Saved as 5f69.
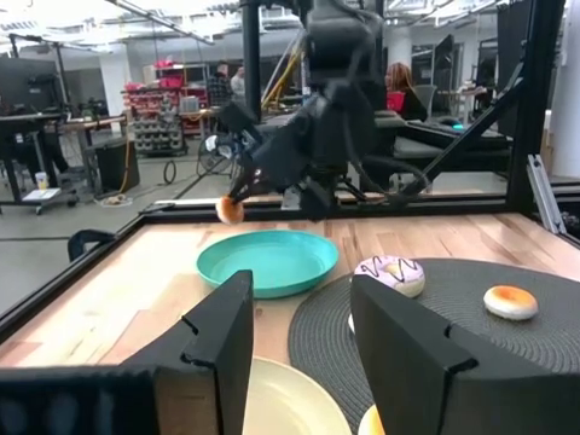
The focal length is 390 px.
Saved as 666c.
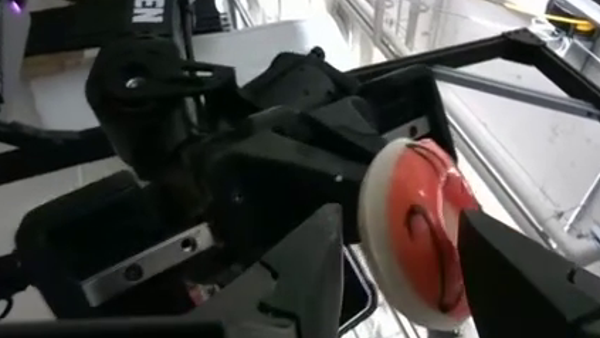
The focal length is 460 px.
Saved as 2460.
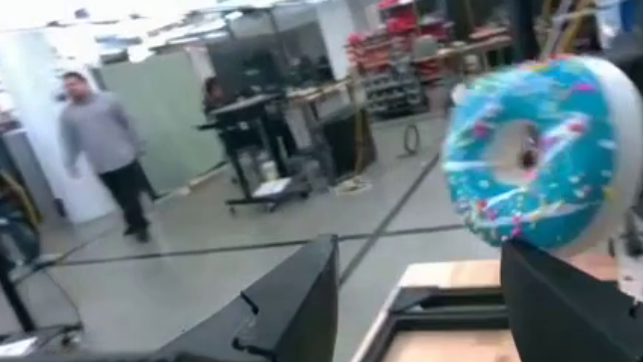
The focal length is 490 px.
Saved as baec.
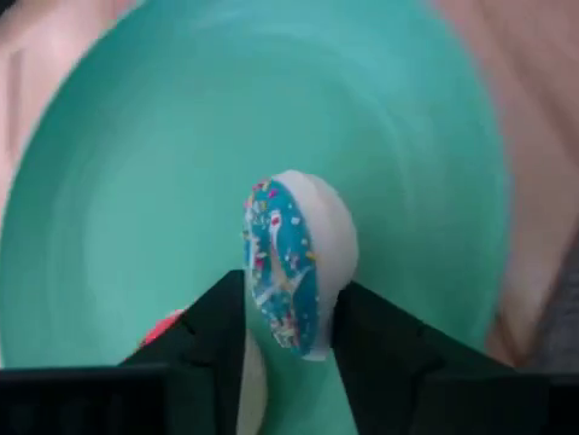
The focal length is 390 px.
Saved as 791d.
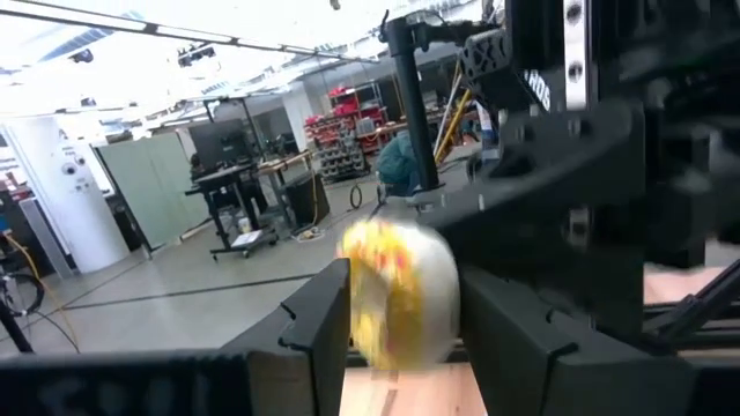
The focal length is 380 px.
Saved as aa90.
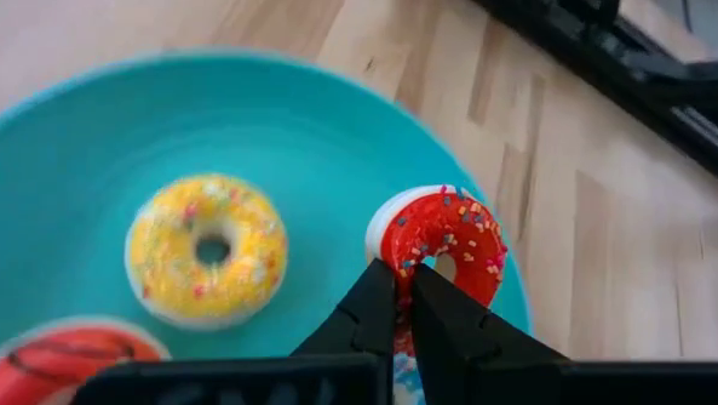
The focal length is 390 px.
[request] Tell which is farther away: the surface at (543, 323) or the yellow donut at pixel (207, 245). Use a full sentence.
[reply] Depth comparison of the surface at (543, 323) and the yellow donut at pixel (207, 245): the farther is the surface at (543, 323).
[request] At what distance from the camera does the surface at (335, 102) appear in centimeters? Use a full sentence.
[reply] Relative to the camera, the surface at (335, 102) sits at a depth of 17.1 cm.
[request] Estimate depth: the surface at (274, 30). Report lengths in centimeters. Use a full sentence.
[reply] As far as I can tell, the surface at (274, 30) is 18.7 cm from the camera.
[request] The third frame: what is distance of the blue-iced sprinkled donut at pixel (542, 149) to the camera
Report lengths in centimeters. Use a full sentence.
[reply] Looking through the camera, the blue-iced sprinkled donut at pixel (542, 149) is about 9.7 cm away.
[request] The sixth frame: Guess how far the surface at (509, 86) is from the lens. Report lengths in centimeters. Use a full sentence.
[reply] As far as I can tell, the surface at (509, 86) is 25.2 cm from the camera.
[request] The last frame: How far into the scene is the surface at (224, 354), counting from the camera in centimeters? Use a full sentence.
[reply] In camera coordinates, the surface at (224, 354) has a depth of 12.8 cm.
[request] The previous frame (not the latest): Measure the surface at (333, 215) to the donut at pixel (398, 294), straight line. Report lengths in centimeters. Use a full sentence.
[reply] distance from the surface at (333, 215) to the donut at pixel (398, 294) is roughly 481.8 cm
